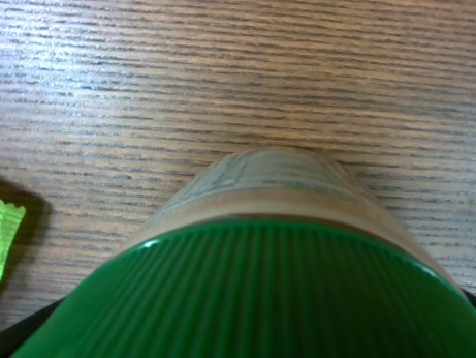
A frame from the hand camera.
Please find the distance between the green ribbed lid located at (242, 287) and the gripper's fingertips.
Approx. 1.9 in.
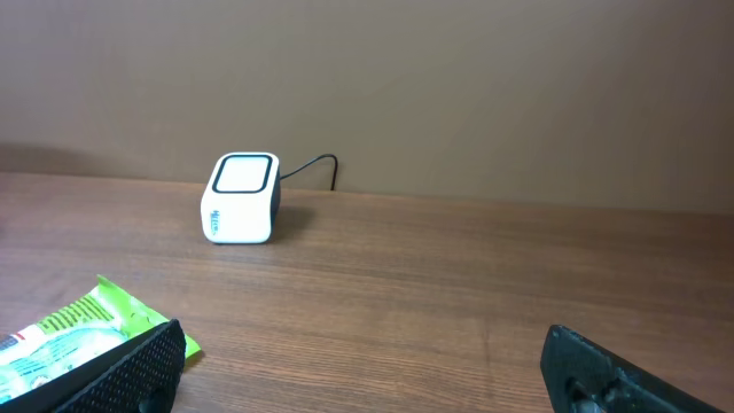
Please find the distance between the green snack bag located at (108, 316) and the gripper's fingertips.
Approx. 13.4 in.
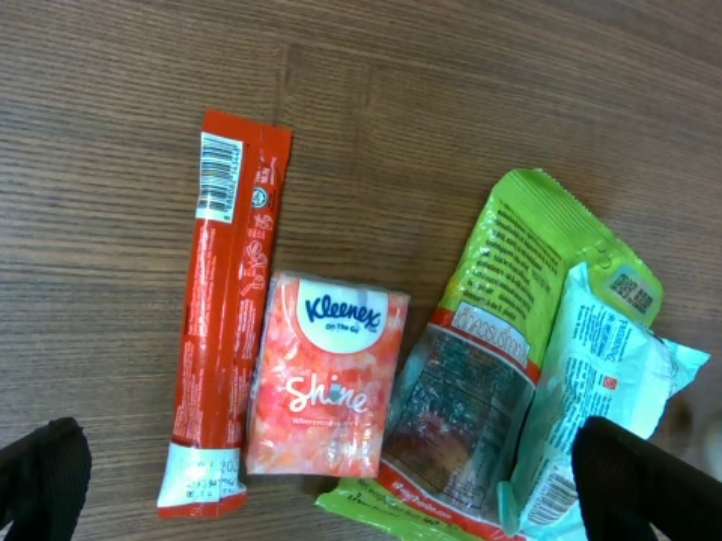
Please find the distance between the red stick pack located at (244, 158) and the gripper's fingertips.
Approx. 4.9 in.
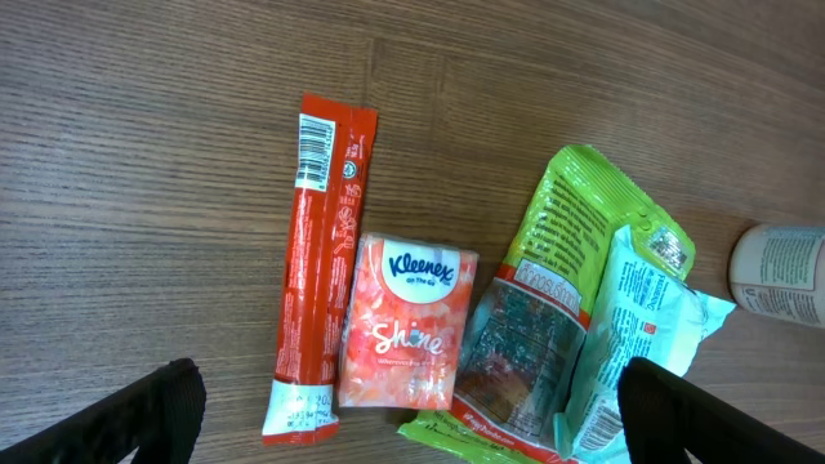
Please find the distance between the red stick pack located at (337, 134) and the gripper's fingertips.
Approx. 4.9 in.
